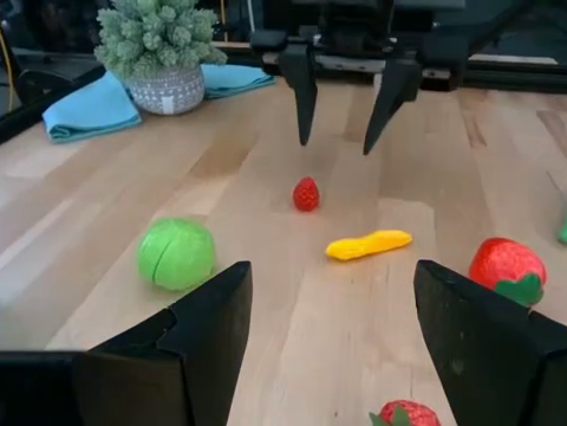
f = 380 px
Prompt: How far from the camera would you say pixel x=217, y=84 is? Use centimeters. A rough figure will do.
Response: 55cm

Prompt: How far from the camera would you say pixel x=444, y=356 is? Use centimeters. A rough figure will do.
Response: 8cm

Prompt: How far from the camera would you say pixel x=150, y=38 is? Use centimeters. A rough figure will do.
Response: 42cm

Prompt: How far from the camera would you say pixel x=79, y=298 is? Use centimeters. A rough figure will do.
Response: 26cm

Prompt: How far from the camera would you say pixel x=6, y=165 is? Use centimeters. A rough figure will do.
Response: 41cm

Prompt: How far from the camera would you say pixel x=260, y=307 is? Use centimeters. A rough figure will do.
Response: 25cm

